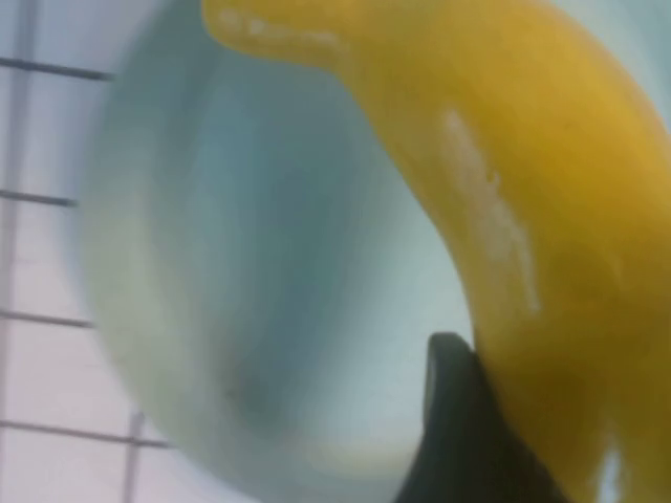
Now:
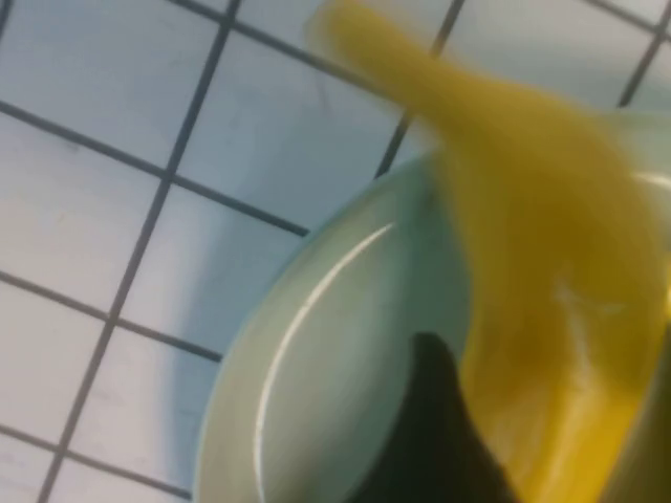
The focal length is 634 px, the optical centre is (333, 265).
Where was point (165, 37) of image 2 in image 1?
out of view
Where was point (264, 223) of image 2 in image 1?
[90, 83]
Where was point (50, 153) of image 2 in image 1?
out of view
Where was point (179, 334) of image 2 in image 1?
[55, 195]
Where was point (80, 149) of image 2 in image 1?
out of view
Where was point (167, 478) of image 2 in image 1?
[84, 317]
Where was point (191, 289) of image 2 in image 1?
[51, 155]
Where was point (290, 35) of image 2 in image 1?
out of view
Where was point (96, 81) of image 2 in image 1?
out of view
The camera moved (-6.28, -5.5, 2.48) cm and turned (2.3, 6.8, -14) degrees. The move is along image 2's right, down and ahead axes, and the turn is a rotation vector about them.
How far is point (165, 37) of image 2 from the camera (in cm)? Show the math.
Same point in image 1: out of view, so can't triangulate
Depth by eye ≈ 15.2 cm
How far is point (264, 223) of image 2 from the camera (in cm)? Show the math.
Same point in image 1: (90, 83)
Lens distortion: small
Corrected for the turn = (90, 83) rotated by (-2.3, -6.8, 14) degrees = (55, 37)
Shift in x = 55 - 264 = -209 px
Pixels from centre = 55 - 333 = -278 px
Depth = (focal length · move right - pixels from centre · move ahead) / shift = (634 · (-6.28) - (-278) · 2.48) / (-209) = (-3981.52 - (-689.44)) / (-209) = -3292.08 / (-209) = 15.8 cm
